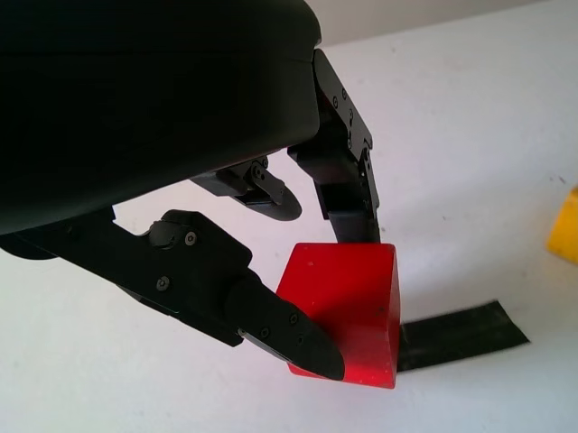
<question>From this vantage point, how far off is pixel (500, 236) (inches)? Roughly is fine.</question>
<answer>9 inches</answer>
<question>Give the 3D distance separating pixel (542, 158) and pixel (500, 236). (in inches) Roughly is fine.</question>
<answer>4 inches</answer>
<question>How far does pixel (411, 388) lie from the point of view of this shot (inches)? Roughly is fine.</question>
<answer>7 inches</answer>
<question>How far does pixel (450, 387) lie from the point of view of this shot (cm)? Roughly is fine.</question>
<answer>18 centimeters</answer>
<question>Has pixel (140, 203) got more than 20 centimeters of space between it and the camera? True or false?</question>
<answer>True</answer>
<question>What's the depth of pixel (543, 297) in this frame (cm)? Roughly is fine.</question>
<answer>20 centimeters</answer>
